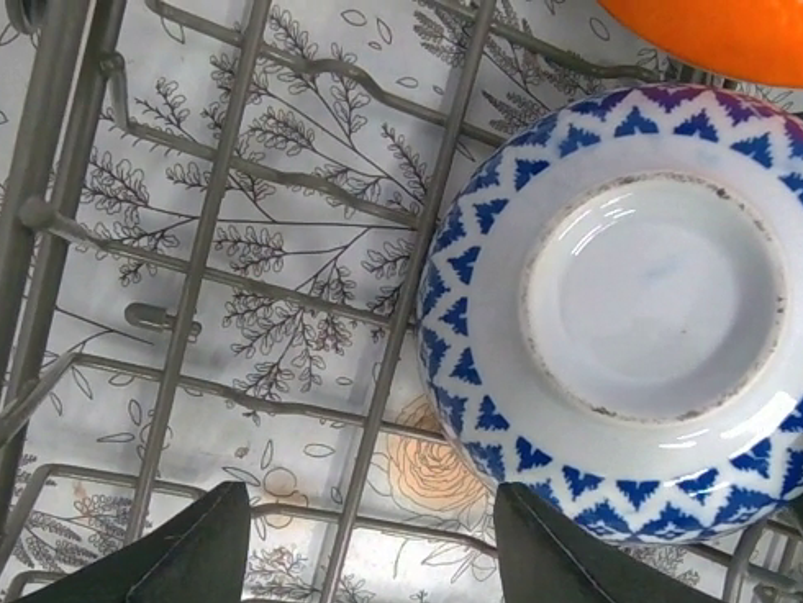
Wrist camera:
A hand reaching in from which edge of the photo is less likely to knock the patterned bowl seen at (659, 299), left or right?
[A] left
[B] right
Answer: A
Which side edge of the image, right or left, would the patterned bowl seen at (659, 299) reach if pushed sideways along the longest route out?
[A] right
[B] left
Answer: B
